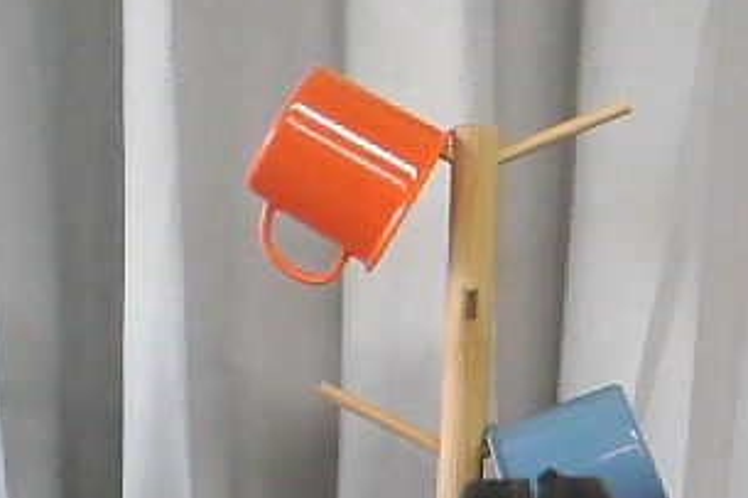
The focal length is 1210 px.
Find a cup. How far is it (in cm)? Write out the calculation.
Position in the image: (344, 165)
Edge pixels: (263, 147), (400, 220)
Apparent size = sqrt((400 - 263)**2 + (220 - 147)**2) = 155 px
Real size ~ 6.5 cm
Distance = focal length * real size / apparent size = 1210 * 6.5 / 155 = 50.7 cm
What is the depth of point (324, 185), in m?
0.500
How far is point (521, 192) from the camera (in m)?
0.705
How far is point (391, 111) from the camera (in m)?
0.516
